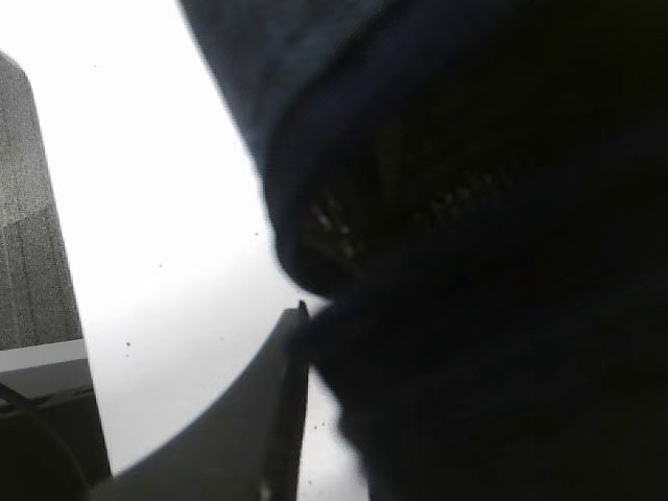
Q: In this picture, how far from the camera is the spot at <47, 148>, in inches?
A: 8.7 in
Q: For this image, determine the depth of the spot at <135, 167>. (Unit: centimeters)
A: 20.9 cm
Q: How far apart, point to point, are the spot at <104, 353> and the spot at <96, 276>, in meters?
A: 0.030 m
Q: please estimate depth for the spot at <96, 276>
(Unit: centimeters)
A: 19.4 cm
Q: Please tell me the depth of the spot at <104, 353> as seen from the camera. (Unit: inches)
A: 7.1 in
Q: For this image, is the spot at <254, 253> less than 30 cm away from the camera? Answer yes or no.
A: yes
